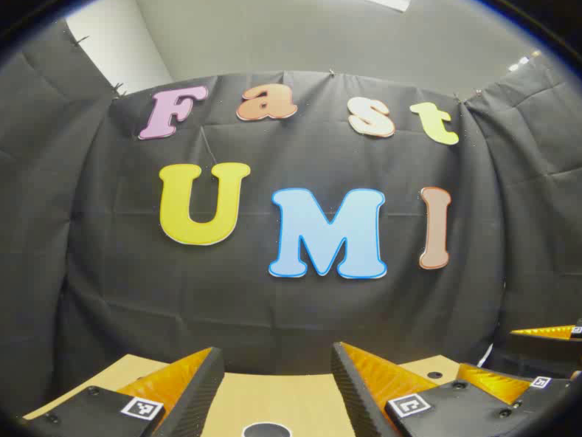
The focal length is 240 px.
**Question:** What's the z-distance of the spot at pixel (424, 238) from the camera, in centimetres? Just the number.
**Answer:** 62.4

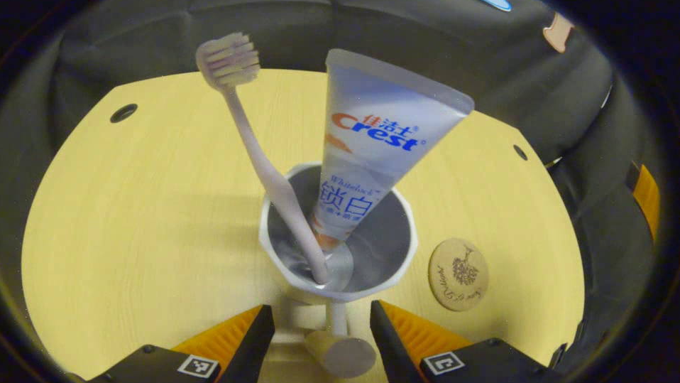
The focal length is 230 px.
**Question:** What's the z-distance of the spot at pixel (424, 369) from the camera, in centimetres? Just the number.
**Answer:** 5.8

